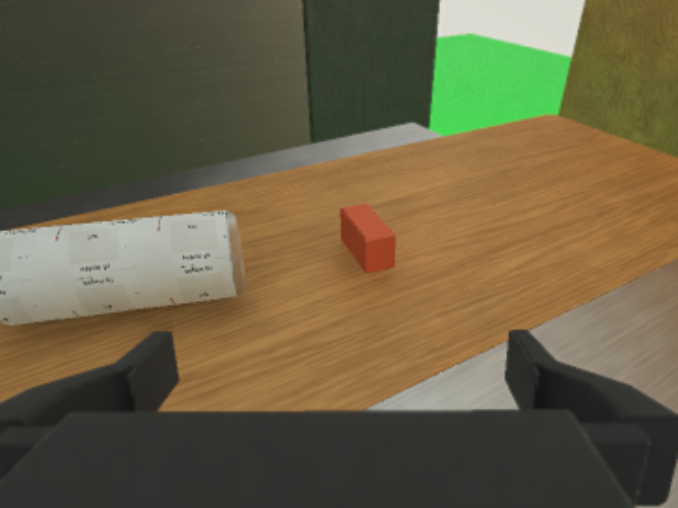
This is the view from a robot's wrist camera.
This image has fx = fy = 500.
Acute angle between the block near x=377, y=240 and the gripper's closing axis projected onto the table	67 degrees
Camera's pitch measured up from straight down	58 degrees
